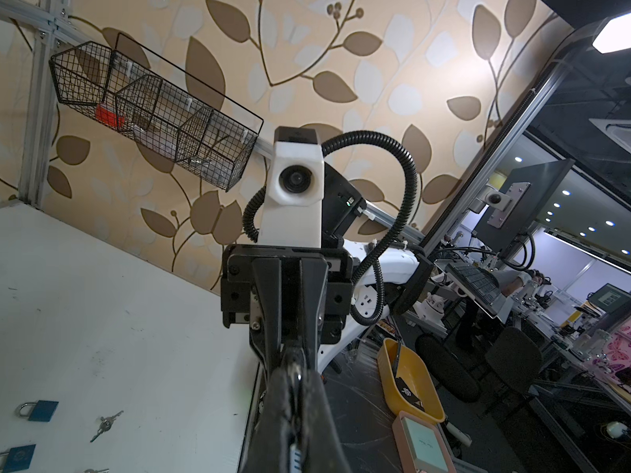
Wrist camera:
Prompt: For the point at (514, 244) and the point at (174, 238), whose distance to the camera is larger?
Response: the point at (174, 238)

Prompt: Which would the camera see as farther away: the point at (238, 180) or the point at (345, 209)?
Response: the point at (238, 180)

Prompt: What is the distance between the camera and the point at (142, 78)? A rough figure will do.
Response: 56 cm

